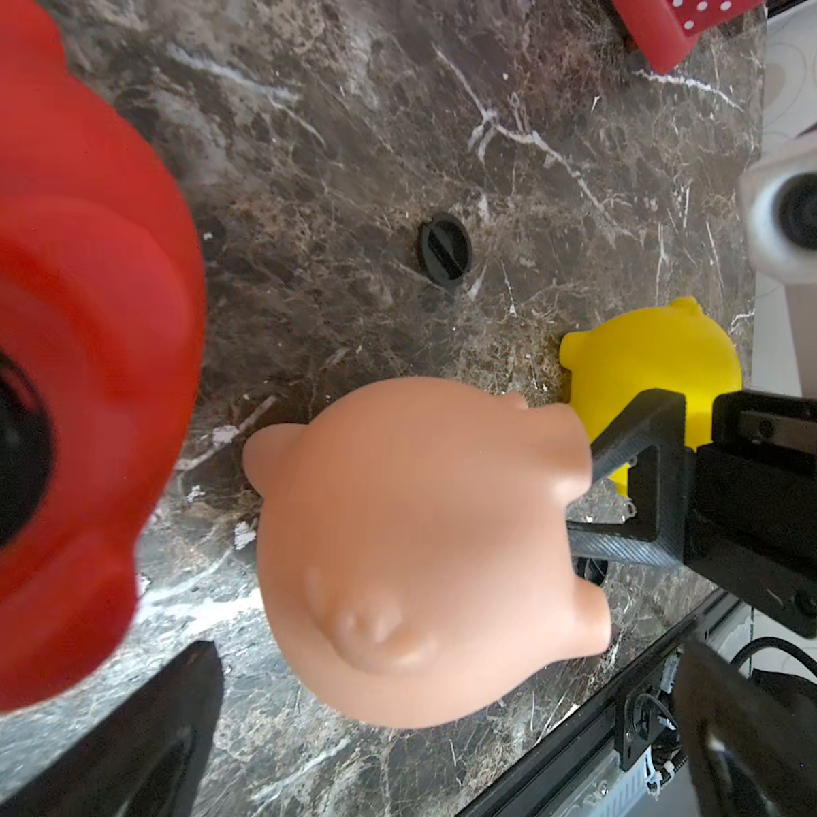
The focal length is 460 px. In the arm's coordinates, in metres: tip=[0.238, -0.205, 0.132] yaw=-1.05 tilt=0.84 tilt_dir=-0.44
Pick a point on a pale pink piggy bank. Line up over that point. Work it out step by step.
Pale pink piggy bank: at (423, 591)
Going straight down, the gripper lands at: (242, 534)
Gap right in the image ≈ 0.012 m
Gap up in the image ≈ 0.006 m (measured in the arm's xy plane; from this camera angle, the point appears below the landing spot)
Image right, in the arm's axes = (cos(yaw), sin(yaw)) = (cos(-1.05), sin(-1.05)) = (0.498, -0.867)
Image up, in the arm's axes = (-sin(yaw), cos(yaw)) = (0.867, 0.498)
Move = gap right × image right + gap up × image up = 0.012 × (0.498, -0.867) + 0.006 × (0.867, 0.498) = (0.011, -0.007) m
New position = tip + move = (0.238, -0.205) + (0.011, -0.007) = (0.249, -0.212) m
Length of the move = √(0.011² + (-0.007)²) = 0.013 m
Lined up to begin with (within 0.02 m)? 0.013 < 0.02, so yes
